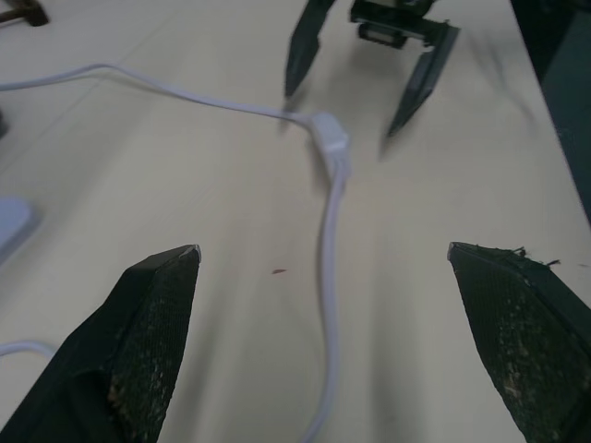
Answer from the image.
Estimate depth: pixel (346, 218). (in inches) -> ~8.8 inches
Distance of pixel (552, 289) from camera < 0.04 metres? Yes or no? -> no
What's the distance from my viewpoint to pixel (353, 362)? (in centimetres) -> ~17.3 centimetres
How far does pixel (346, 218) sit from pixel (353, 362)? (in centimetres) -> ~8.6 centimetres
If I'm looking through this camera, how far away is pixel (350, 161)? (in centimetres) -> ~25.0 centimetres
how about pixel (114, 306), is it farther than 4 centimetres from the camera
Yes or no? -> yes
